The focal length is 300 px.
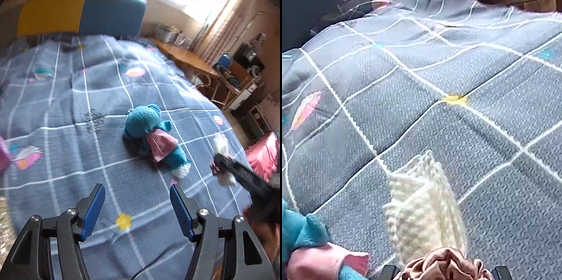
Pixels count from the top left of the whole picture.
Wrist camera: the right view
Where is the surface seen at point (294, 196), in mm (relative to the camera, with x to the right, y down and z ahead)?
(-145, 58, 314)

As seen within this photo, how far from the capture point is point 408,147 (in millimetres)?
299

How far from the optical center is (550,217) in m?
0.194

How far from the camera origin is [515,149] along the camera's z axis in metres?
0.246

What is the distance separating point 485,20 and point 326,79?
0.319 metres

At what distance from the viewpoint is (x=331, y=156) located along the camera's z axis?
0.334 meters

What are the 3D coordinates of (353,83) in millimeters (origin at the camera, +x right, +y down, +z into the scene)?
(-90, -77, 389)

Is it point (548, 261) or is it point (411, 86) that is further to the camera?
point (411, 86)

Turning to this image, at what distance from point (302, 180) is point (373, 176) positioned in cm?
9.7

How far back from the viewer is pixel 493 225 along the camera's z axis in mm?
208

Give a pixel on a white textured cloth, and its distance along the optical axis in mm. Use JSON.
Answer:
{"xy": [431, 215], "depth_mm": 115}

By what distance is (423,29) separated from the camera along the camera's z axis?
523mm

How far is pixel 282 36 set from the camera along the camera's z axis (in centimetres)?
74.6

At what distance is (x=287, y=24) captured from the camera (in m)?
0.742

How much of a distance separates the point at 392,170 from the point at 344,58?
0.235m

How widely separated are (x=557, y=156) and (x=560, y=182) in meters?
0.025

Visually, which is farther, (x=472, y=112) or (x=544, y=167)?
(x=472, y=112)

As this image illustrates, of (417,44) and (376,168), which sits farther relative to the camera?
(417,44)
